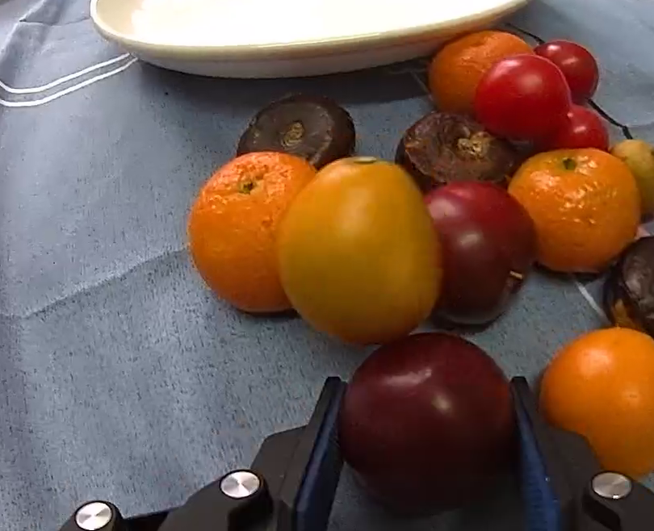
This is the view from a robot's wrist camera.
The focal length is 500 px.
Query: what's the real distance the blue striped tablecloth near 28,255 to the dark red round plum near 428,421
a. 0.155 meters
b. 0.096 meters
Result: a
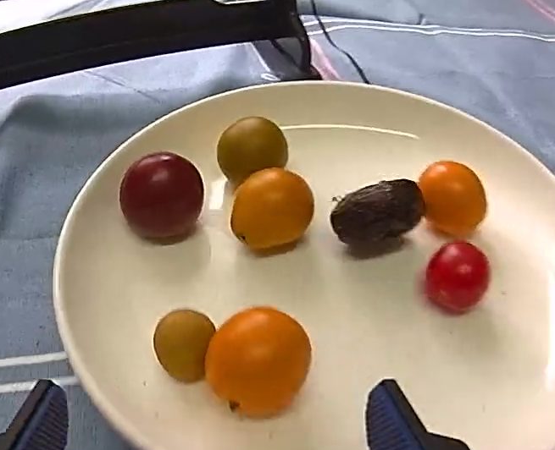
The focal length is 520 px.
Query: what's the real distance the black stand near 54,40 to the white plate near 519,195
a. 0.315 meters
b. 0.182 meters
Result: a
